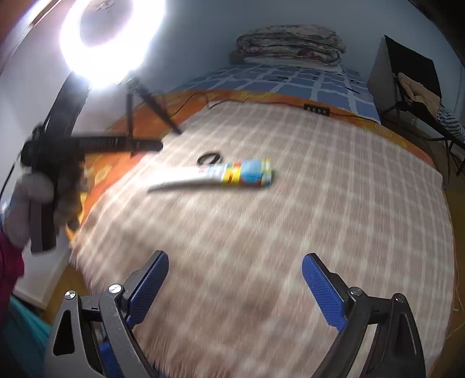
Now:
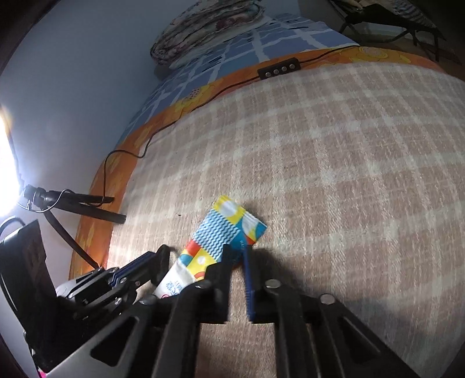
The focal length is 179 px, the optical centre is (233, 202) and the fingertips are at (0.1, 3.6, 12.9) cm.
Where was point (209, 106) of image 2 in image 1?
[268, 106]
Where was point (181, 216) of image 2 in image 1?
[229, 144]
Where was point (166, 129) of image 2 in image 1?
[234, 103]
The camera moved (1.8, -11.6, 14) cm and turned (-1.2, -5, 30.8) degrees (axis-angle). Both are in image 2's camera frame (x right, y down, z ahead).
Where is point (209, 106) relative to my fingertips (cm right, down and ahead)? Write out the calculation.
Same point in image 1: (268, 106)
Lens distortion: too large to triangulate
Estimated depth ≈ 23.2 cm
Right of the camera ≈ -3.5 cm
Down from the camera ≈ -13.8 cm
From the fingertips = (right, down, depth) − fingertips = (-3.5, -13.8, 23.2) − (0.1, 3.6, 12.9) = (-3.6, -17.4, 10.3) cm
Between the fingers? no
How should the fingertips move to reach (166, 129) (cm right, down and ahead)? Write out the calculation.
Same point in image 1: (234, 103)
Lens distortion: large, but it has little effect on this depth
Corrected for the turn = (234, 103) rotated by (1.2, 5, -30.8) degrees = (197, 109)
Shift in x = 197 − 166 = 31 px
Pixels from centre = 197 − 233 = -36 px
Depth = (focal length × move right − pixels from centre × move ahead) ÷ shift = (179 × 1.8 − (-36) × 14) ÷ 31 = (322.2 − (-504)) ÷ 31 = 826.2 ÷ 31 = 26.7 cm
Right of the camera ≈ -11.1 cm
Down from the camera ≈ -12.0 cm
From the fingertips = (right, down, depth) − fingertips = (-11.1, -12.0, 26.7) − (0.1, 3.6, 12.9) = (-11.2, -15.6, 13.8) cm
Between the fingers? no
